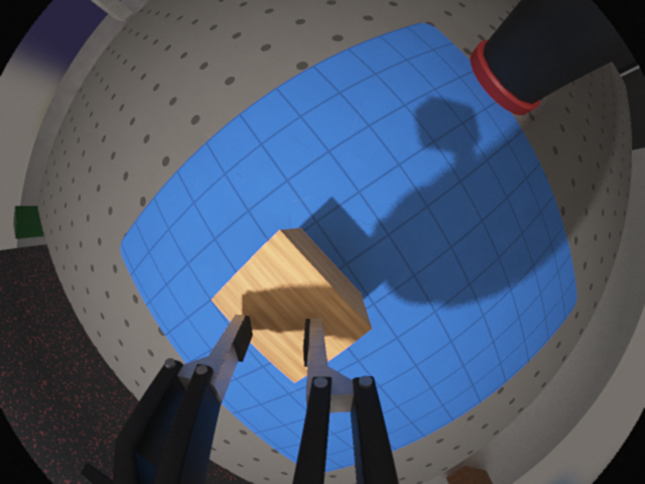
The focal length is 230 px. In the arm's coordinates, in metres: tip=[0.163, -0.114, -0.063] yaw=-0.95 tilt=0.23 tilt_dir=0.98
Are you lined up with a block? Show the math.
Block: pixel (293, 298)
Where the gripper would land: (280, 324)
Offset right in the image ≈ 0.008 m
Offset up in the image ≈ 0.014 m
Image right, in the arm's axes = (cos(yaw), sin(yaw)) = (cos(-0.95), sin(-0.95)) = (0.582, -0.813)
Image up, in the arm's axes = (-sin(yaw), cos(yaw)) = (0.813, 0.582)
Move = offset right × image right + offset up × image up = 0.008 × (0.582, -0.813) + 0.014 × (0.813, 0.582) = (0.016, 0.002) m
Target = tip + move = (0.163, -0.114) + (0.016, 0.002) = (0.179, -0.112) m
Distance to move = √(0.016² + 0.002²) = 0.016 m
Lined up (within 0.02 m)? 0.016 < 0.02, so yes
